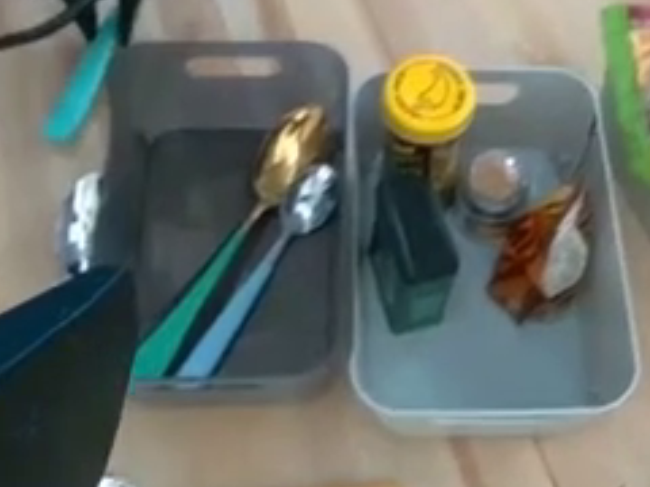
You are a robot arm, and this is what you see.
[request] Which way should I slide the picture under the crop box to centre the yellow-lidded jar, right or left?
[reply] Left.
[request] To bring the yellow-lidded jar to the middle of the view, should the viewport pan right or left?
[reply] Right.
